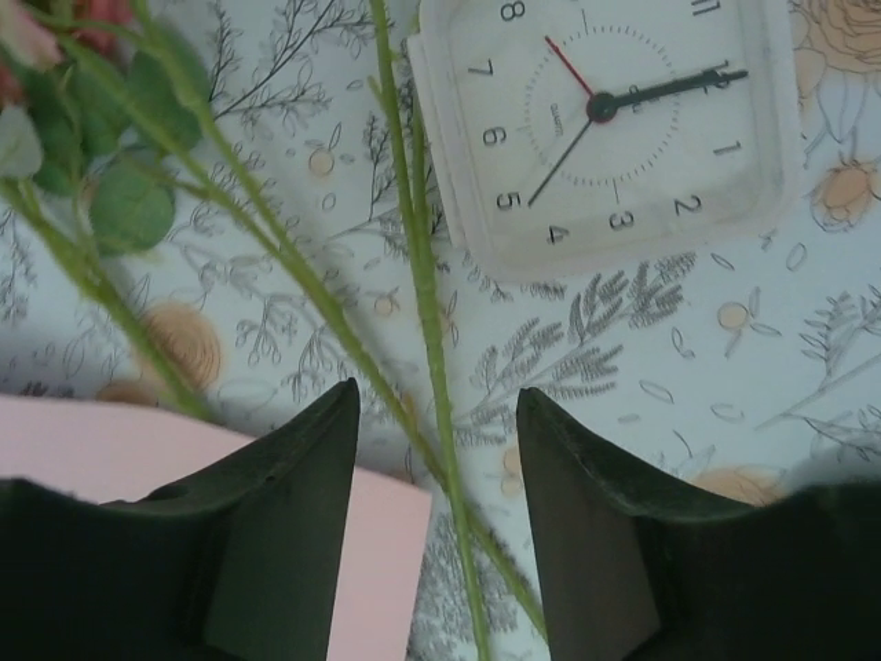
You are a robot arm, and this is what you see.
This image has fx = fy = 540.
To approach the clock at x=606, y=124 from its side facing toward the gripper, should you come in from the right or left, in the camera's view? left
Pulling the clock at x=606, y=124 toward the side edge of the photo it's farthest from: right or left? left
